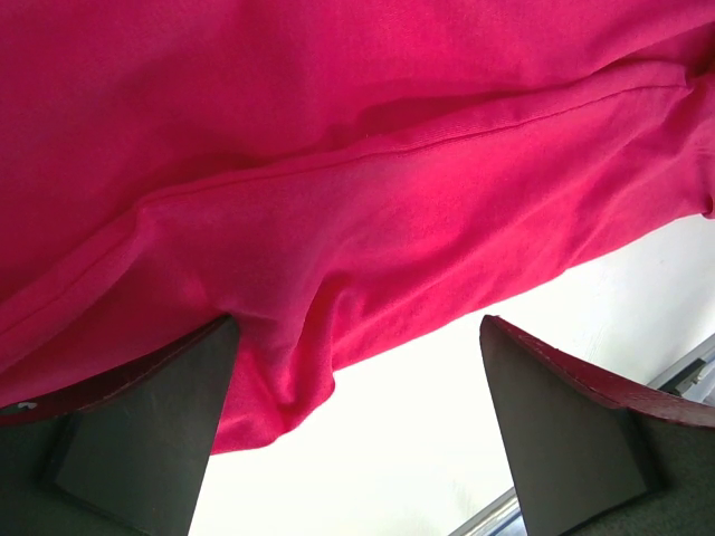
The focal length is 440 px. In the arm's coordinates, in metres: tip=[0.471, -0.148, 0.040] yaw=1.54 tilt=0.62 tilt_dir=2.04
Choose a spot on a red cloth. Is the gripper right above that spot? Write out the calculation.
Red cloth: at (339, 173)
Going straight down, the gripper lands at: (313, 313)
Error right in the image ≈ 0.008 m
Error up in the image ≈ 0.050 m
Image right, in the arm's axes = (cos(yaw), sin(yaw)) = (cos(1.54), sin(1.54)) = (0.031, 1.000)
Image up, in the arm's axes = (-sin(yaw), cos(yaw)) = (-1.000, 0.031)
Move = error right × image right + error up × image up = 0.008 × (0.031, 1.000) + 0.050 × (-1.000, 0.031) = (-0.050, 0.010) m
Goal = tip + move = (0.471, -0.148) + (-0.050, 0.010) = (0.421, -0.138) m
Length of the move = √((-0.050)² + 0.010²) = 0.051 m
Lined up (within 0.02 m)? 0.051 ≥ 0.02, so no
